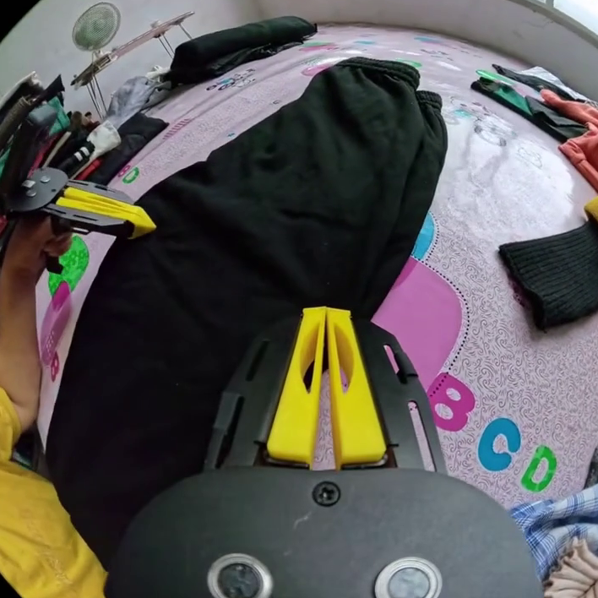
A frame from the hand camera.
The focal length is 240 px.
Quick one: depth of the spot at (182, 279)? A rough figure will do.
Approximately 26 cm.
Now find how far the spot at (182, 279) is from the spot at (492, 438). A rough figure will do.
Approximately 36 cm.
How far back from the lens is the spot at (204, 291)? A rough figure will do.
Approximately 25 cm.
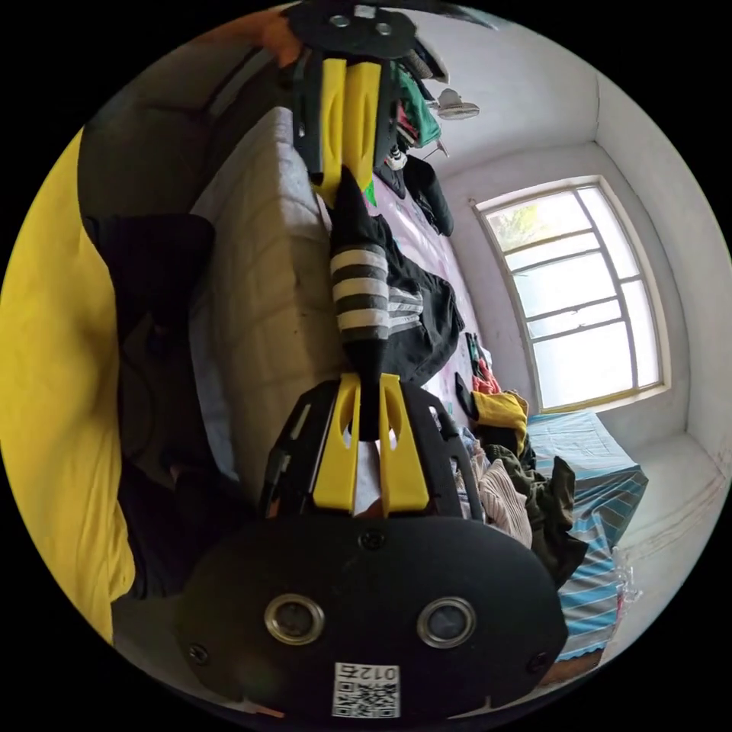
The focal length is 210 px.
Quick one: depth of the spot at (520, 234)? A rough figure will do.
Approximately 208 cm.
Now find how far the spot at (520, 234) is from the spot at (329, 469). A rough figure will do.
Approximately 347 cm.
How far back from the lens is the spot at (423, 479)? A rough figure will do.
Approximately 7 cm.
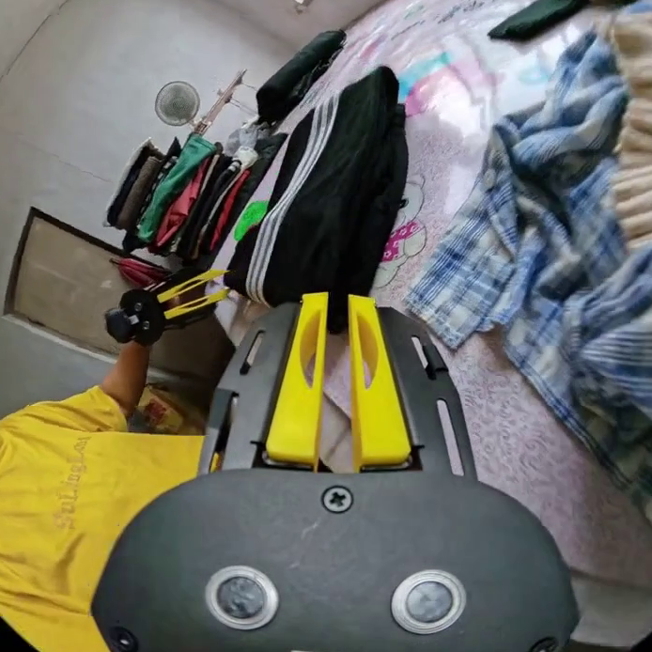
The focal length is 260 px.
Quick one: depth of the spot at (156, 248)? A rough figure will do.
Approximately 87 cm.
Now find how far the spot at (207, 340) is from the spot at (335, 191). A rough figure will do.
Approximately 280 cm.
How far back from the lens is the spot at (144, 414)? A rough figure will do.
Approximately 225 cm.
